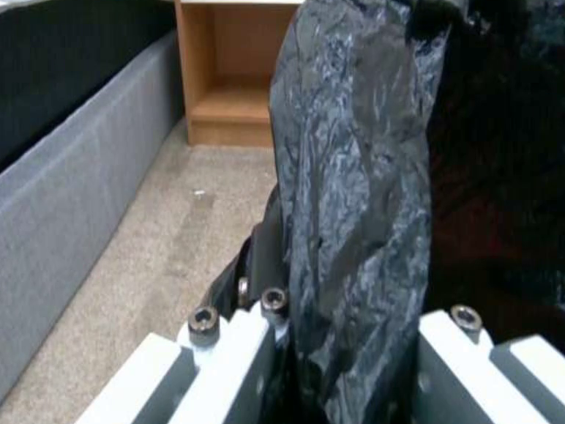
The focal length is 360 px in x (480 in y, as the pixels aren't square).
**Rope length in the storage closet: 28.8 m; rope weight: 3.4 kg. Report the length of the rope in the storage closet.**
The rope in the storage closet is 28.8 m long.

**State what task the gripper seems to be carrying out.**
The gripper seems to be holding or handling a crinkled black plastic bag.

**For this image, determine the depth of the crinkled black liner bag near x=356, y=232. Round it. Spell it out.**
Nine centimetres

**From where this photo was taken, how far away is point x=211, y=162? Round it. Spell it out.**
Ninety-one centimetres

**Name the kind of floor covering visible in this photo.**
The floor is covered in a speckled beige-brown carpet.

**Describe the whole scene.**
A crinkled, shiny black plastic bag rises between the white and grey jaws of a gripper, filling much of the middle of the view. Behind it is a speckled beige-brown carpet with an open wooden shelf unit at the far end. A long grey and black fabric-like surface runs along the left, and the right side is mostly dark.

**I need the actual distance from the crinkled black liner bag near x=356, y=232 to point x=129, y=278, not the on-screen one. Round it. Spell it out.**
Sixty centimetres

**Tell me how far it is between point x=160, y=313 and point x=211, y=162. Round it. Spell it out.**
Forty-one centimetres

